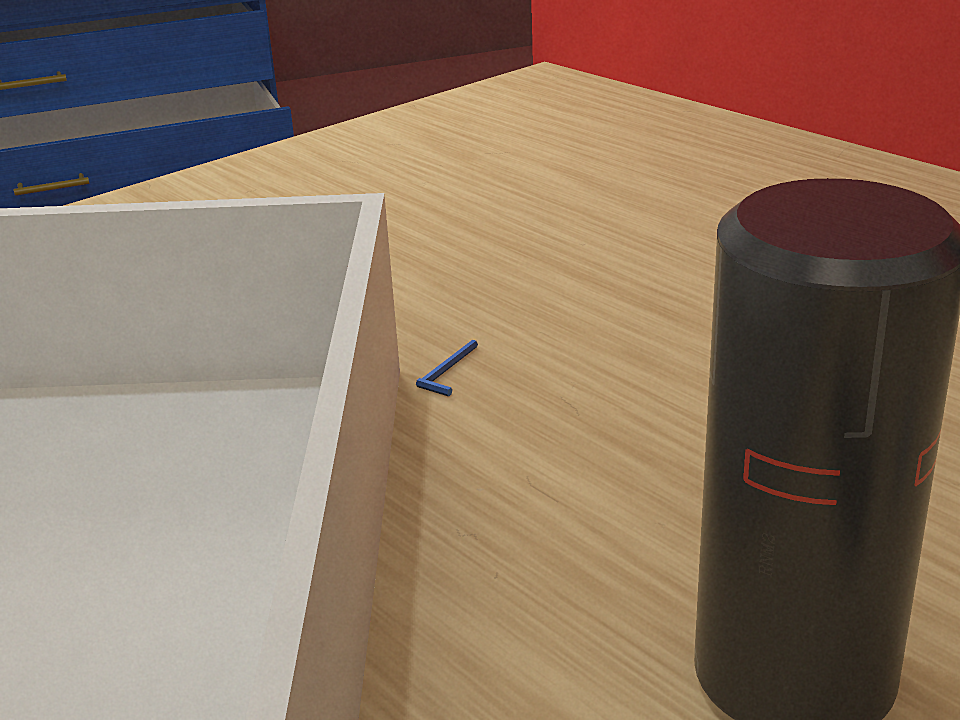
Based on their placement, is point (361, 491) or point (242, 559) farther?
point (242, 559)

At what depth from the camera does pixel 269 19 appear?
10.029 ft

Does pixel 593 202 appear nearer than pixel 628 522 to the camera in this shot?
No

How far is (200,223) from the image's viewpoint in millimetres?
450

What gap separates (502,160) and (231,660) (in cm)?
40.4

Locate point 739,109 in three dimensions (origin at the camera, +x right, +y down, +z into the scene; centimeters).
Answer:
(15.5, -15.0, 74.1)

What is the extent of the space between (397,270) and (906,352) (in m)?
0.34

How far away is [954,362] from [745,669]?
0.22 metres

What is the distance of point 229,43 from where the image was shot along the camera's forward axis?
6.985 ft

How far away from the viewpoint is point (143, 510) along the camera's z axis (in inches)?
16.10

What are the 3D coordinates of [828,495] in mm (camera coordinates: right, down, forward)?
(76, 30, 272)

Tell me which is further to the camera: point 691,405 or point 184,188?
point 184,188

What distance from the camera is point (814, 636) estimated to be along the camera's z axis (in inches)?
11.48

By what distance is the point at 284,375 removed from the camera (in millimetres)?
481

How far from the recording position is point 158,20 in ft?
7.78

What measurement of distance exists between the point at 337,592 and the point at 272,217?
189 millimetres

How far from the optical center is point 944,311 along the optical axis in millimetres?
256

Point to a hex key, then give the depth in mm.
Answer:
[443,368], 484 mm
